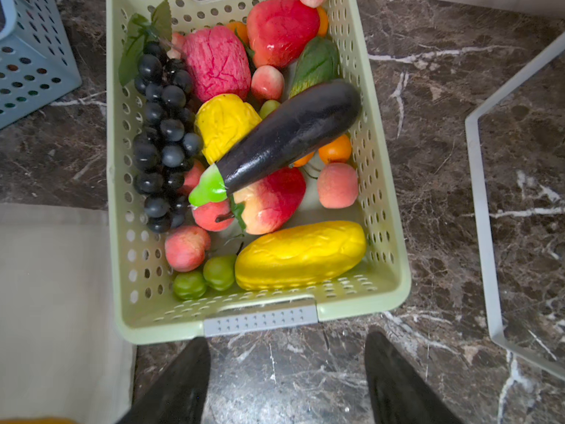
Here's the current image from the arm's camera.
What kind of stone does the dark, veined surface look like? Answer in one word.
Marble

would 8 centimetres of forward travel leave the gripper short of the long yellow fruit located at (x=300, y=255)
Yes

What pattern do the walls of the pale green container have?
The walls have rows of small holes.

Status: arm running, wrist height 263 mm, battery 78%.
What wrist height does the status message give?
The wrist height is given as 263 mm.

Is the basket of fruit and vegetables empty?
No, it holds many pieces of fruit and vegetables.

